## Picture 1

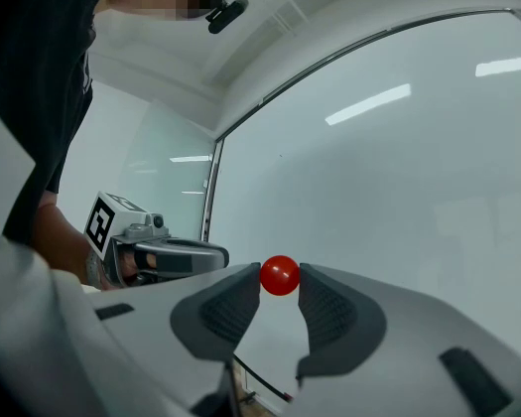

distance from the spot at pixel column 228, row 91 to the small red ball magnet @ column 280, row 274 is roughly 2.629 meters
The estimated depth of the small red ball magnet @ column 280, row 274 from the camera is 0.110 meters.
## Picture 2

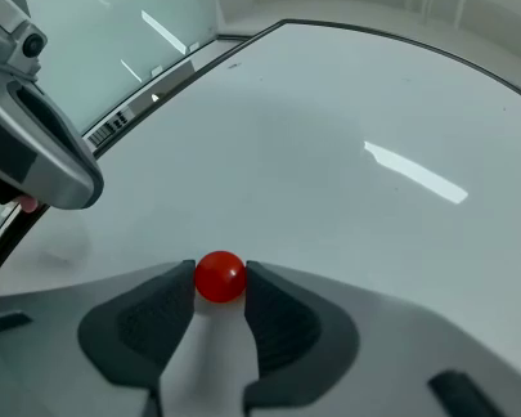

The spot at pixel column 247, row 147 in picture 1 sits 0.511 meters from the camera.
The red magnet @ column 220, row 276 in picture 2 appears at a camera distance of 0.110 meters.
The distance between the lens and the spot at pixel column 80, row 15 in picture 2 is 0.362 meters.
